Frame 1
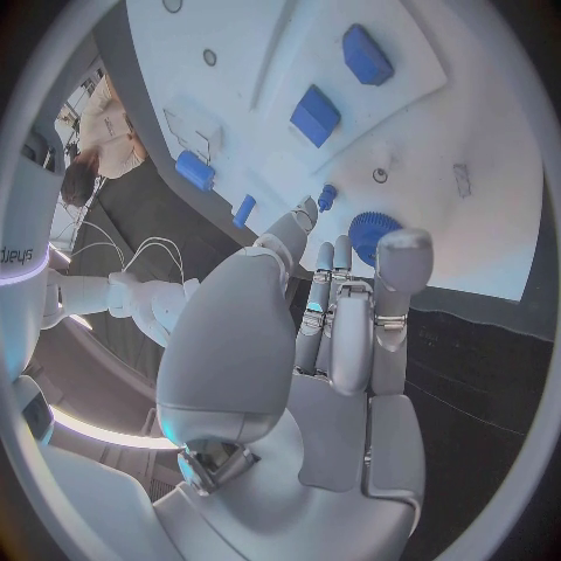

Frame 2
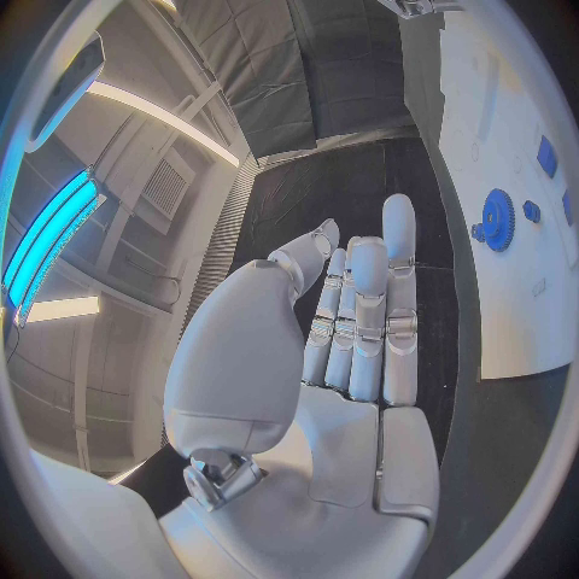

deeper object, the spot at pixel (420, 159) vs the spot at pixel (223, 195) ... spot at pixel (223, 195)
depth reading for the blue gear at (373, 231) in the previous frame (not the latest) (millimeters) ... 115
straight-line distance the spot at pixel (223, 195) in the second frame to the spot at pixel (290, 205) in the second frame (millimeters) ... 893
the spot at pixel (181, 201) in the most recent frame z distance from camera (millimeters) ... 1492
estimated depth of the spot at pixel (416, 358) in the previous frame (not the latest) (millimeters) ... 495
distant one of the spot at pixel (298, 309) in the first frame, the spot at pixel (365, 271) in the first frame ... spot at pixel (298, 309) in the first frame
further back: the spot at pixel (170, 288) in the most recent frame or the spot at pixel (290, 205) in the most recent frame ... spot at pixel (170, 288) in the most recent frame
